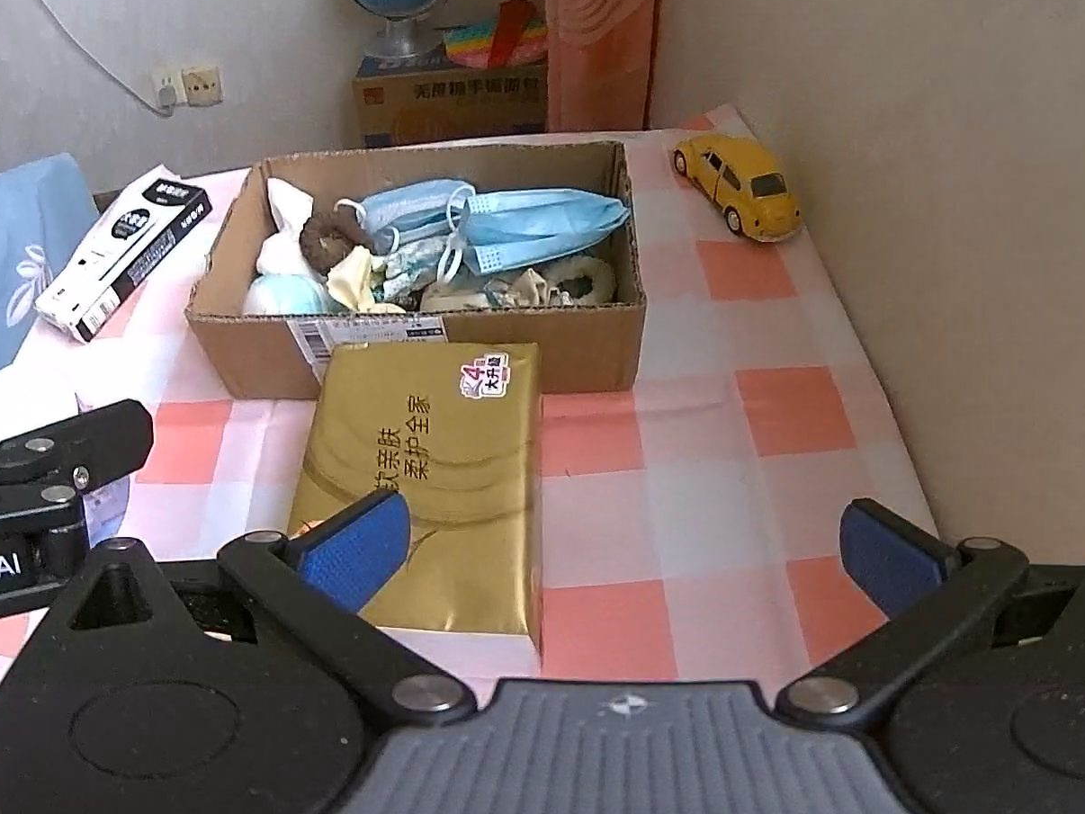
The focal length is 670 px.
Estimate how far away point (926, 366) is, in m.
0.32
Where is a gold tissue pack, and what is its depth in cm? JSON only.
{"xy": [426, 475], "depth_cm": 23.9}
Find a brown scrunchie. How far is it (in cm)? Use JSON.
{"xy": [332, 241], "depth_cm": 35.3}
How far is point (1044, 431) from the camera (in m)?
0.23
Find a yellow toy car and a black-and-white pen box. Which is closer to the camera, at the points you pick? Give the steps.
Yellow toy car: pixel (746, 187), depth ≈ 42.7 cm
Black-and-white pen box: pixel (125, 250), depth ≈ 38.3 cm
Comparison: 38.3 < 42.7
Closer to the camera: black-and-white pen box
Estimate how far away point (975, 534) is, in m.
0.28
